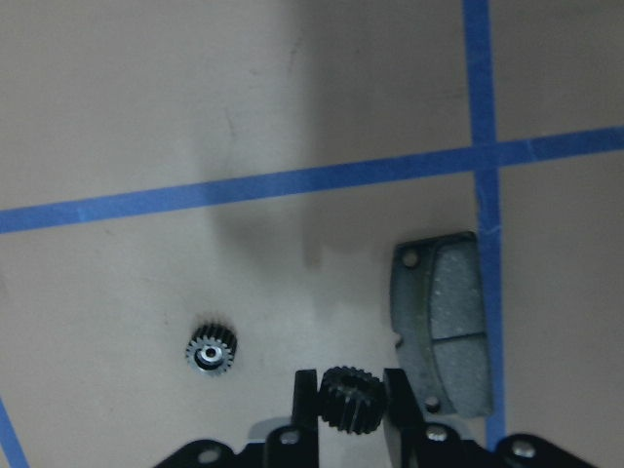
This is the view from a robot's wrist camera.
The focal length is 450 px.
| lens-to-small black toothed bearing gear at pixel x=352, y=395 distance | 13.7 cm |
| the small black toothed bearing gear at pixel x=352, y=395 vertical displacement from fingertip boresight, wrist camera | Up 1.2 cm |
